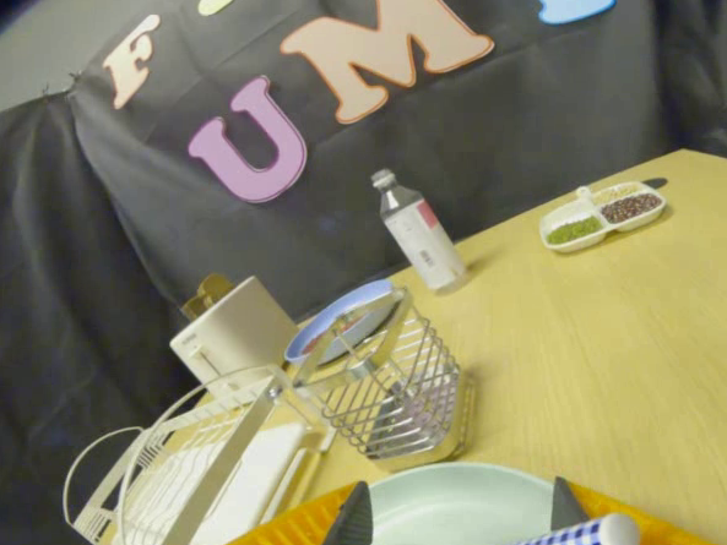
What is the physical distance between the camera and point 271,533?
9.5cm

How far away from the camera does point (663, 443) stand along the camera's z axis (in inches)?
5.26

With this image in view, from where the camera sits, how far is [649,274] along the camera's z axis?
27.1 centimetres

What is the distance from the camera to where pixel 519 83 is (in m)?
0.646

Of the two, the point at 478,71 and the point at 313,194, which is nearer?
the point at 478,71

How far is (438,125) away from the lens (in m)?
0.746

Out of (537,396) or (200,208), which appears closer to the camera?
(537,396)

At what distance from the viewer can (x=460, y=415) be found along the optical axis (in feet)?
0.812

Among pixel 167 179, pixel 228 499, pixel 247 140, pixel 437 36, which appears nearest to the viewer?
pixel 228 499

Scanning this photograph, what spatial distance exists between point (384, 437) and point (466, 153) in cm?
66.8

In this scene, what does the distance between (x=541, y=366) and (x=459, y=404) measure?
68mm

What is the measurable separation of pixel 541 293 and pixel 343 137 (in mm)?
628

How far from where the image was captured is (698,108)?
19.44 inches

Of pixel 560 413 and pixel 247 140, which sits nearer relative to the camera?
pixel 560 413

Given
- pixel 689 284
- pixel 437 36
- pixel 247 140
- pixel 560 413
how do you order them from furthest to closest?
1. pixel 247 140
2. pixel 437 36
3. pixel 689 284
4. pixel 560 413

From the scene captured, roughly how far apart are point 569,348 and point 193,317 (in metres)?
0.617

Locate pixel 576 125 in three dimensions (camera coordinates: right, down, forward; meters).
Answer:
(0.368, -0.336, 0.632)

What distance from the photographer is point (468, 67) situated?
2.204ft

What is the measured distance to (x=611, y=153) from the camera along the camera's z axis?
621 millimetres

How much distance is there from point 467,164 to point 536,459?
0.694 m

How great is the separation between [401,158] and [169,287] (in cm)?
78.8

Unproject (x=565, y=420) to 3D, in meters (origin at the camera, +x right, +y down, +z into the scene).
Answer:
(0.114, 0.097, 0.194)

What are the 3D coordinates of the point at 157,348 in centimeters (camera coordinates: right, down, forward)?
(-59.6, 20.7, 101.0)
